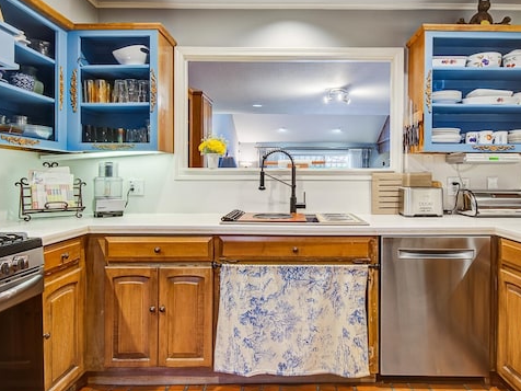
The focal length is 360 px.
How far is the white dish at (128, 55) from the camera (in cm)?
230.3
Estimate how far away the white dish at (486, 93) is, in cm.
235.4
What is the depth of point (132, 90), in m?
2.346
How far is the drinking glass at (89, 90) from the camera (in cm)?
230.9
